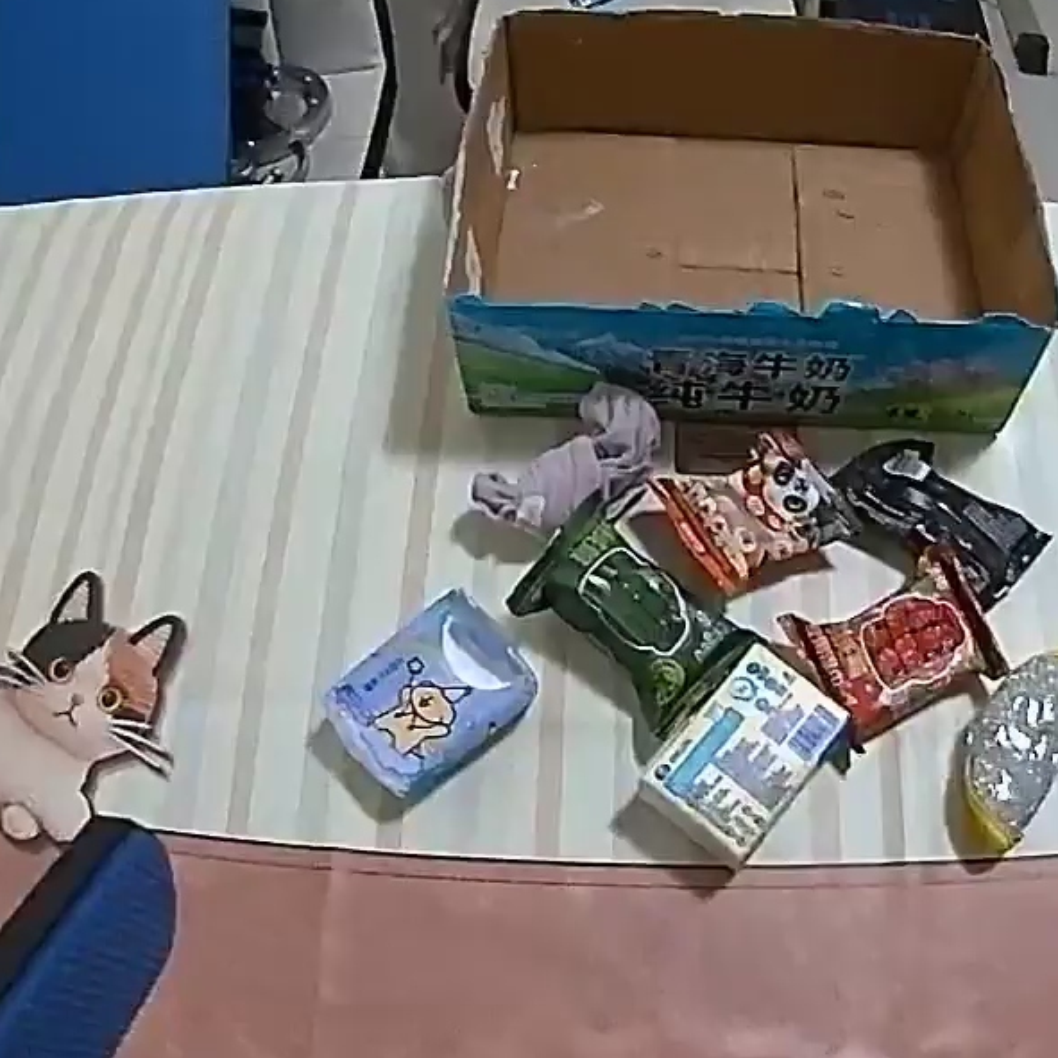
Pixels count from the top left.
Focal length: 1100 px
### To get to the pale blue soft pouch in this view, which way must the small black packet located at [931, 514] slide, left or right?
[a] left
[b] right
a

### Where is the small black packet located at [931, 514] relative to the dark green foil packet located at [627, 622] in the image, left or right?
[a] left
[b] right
b

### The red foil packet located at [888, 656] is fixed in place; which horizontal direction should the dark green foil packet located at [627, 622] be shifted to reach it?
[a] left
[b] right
b

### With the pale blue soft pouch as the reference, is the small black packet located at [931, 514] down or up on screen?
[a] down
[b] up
b

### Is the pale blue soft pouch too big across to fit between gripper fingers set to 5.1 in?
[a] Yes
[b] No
b

